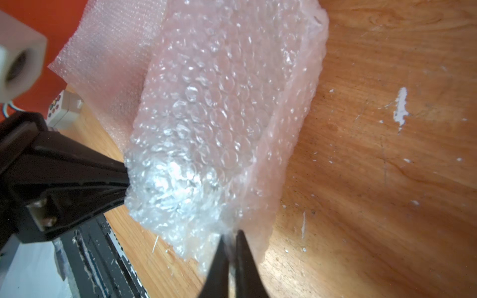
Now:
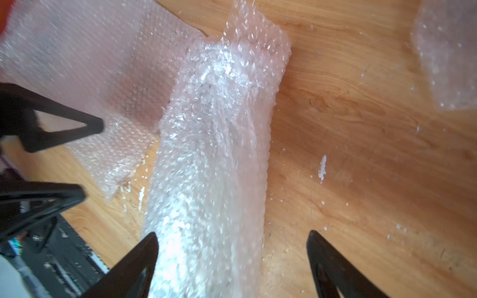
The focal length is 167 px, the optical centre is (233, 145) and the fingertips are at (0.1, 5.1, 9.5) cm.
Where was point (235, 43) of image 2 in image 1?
out of view
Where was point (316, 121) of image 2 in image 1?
[383, 43]
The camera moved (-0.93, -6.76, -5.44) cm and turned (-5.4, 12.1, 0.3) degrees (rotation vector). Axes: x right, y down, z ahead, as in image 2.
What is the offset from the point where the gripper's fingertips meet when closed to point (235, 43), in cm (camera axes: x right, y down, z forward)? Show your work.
In image 1: out of view, so can't triangulate
Depth ≈ 14.9 cm
Right of the camera ≈ 0.2 cm
Down from the camera ≈ -8.5 cm
From the fingertips = (right, down, depth) − fingertips = (0.2, -8.5, 14.9) − (0.1, 5.1, 9.5) = (0.1, -13.6, 5.4) cm
Is that point where the fingertips would close? no
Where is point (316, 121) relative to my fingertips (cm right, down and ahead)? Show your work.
In image 1: (383, 43)
Lens distortion: small
Corrected for the turn = (383, 43) rotated by (5.4, -12.1, -0.3) degrees = (335, 37)
Disparity in y = 37 − 121 = -84 px
Pixels from centre = 37 − 145 = -108 px
Depth = (focal length × move down − pixels from centre × move ahead) ÷ disparity = (167 × (-6.76) − (-108) × (-5.44)) ÷ (-84) = (-1128.92 − 587.52) ÷ (-84) = -1716.44 ÷ (-84) = 20.4 cm
Right of the camera = (x − centre x) × depth ÷ focal length = (316 − 233) × 20.4 ÷ 167 = 10.1 cm
Down from the camera = (y − centre y) × depth ÷ focal length = (121 − 145) × 20.4 ÷ 167 = -2.9 cm
From the fingertips = (right, down, depth) − fingertips = (10.1, -2.9, 20.4) − (0.1, 5.1, 9.5) = (10.0, -8.0, 10.9) cm
Is that point where the fingertips would close? no
